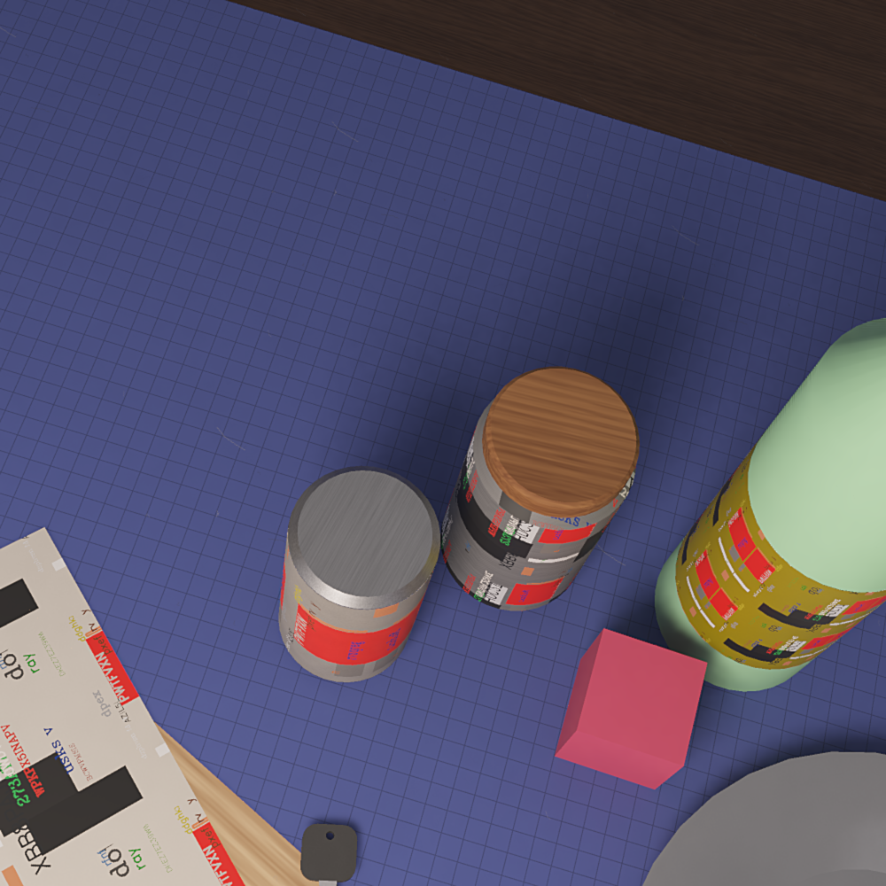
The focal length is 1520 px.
From where this photo was taken, how far away is the key near [329, 854]?
70.9 cm

From where this photo was taken, how far away is the jar near [539, 486]?
65.2 cm

From where this photo was taken, how far away is the block near [632, 710]?
70.7 cm

From where this photo was taken, how far away is the point at [803, 882]?
73.2 cm

From where this photo was taken, how far away is the point at [321, 549]?
64.5 cm

From where this photo was taken, how far away is the can near [355, 571]?
64.3 cm

In this picture, how far from the camera is the point at [603, 554]?
79.5 cm

What depth does the camera see the point at [599, 449] at?
66.4 cm

